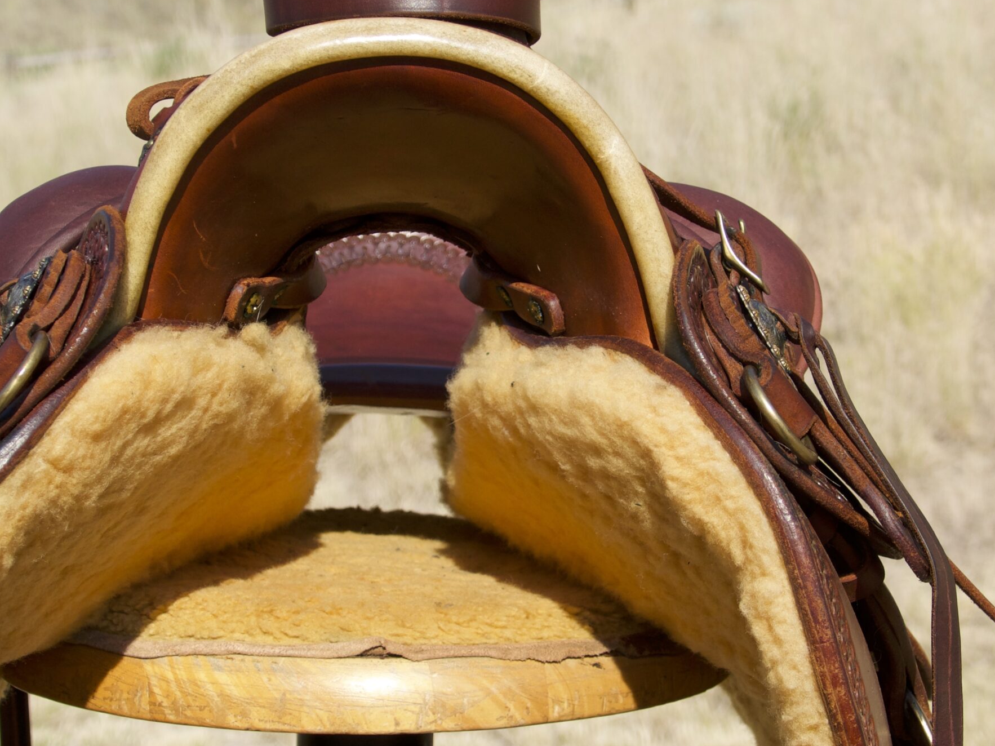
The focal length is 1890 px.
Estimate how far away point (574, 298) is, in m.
0.868
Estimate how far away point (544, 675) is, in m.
0.841
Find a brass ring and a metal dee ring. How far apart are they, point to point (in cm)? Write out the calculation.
Brass ring: at (775, 418), depth ~ 77.2 cm
Metal dee ring: at (12, 385), depth ~ 78.3 cm
Offset across the image ~ 31.4 cm
Depth offset = 78.3 - 77.2 = 1.1 cm
Total distance = sqrt(offset across the image**2 + depth offset**2) = sqrt(31.4**2 + 1.1**2) = 31.4 cm
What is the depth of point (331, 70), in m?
0.791
